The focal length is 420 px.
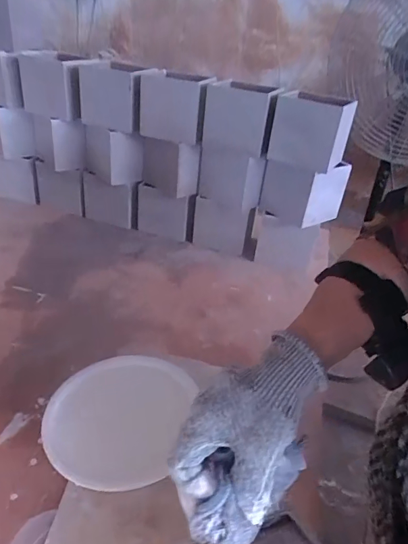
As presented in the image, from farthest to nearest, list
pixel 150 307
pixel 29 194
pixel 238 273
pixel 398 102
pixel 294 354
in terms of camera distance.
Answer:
1. pixel 398 102
2. pixel 29 194
3. pixel 238 273
4. pixel 150 307
5. pixel 294 354

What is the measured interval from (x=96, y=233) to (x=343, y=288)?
25.83 inches

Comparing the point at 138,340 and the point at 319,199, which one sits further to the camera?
the point at 319,199

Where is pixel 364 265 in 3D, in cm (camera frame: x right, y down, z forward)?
(13.9, -0.6, 36.2)

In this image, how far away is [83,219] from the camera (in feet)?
3.065

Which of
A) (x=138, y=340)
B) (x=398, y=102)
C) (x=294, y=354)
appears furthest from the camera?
(x=398, y=102)

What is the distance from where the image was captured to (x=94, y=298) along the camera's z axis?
72.3 cm

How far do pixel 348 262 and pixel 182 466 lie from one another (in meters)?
0.216

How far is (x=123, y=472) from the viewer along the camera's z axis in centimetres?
41.7

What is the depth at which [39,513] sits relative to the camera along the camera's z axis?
0.434m

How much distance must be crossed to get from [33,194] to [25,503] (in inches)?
28.05

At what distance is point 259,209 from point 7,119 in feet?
1.918

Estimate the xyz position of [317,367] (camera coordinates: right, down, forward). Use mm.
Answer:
(84, 71, 308)

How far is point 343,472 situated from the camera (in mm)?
1244

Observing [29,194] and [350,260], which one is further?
[29,194]

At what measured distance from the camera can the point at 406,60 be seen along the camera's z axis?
1.065 meters

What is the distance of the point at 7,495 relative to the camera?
17.47 inches

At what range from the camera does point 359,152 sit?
1.289 meters

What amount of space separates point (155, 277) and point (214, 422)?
511 millimetres

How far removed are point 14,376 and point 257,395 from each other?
0.409 metres

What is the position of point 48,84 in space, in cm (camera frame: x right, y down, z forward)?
(-37.5, -45.1, 100.5)

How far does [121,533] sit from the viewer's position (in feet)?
1.363

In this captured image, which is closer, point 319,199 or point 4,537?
point 4,537
